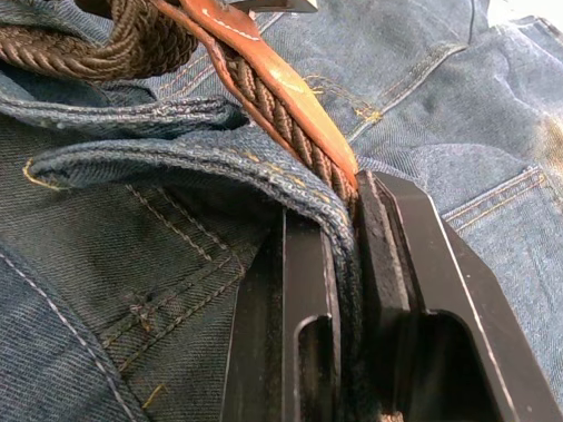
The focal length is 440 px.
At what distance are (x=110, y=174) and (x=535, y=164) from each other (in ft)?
0.821

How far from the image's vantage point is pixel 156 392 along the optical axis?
0.106 meters

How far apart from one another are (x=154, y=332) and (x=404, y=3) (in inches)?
11.01

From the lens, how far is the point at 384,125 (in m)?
0.230

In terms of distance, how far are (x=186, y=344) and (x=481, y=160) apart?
0.192 meters

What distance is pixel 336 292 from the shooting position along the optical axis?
0.207ft

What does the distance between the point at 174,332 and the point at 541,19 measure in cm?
45.9

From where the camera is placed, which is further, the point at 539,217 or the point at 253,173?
the point at 539,217

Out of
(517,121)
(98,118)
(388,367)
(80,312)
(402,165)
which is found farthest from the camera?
(517,121)

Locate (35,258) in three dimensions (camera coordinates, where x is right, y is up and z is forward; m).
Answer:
(-0.063, -0.012, 0.113)

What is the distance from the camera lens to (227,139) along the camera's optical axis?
79mm

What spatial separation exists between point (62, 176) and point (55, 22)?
4.6cm

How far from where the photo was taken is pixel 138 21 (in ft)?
0.294

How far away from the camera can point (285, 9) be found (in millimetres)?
94

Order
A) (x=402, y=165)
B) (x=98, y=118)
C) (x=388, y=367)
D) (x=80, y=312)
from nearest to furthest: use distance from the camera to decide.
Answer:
(x=388, y=367) < (x=98, y=118) < (x=80, y=312) < (x=402, y=165)

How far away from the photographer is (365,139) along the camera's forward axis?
0.714 feet

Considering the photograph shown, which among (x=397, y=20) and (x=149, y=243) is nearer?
(x=149, y=243)

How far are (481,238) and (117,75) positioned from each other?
0.565 feet

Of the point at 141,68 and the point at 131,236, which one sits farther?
the point at 131,236

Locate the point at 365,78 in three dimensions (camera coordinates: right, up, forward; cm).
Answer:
(4.9, 7.7, 25.0)

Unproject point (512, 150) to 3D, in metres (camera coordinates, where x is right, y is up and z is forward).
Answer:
(0.137, 0.036, 0.251)

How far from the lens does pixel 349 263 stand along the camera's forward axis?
0.069 m

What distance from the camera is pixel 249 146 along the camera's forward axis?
3.05 inches
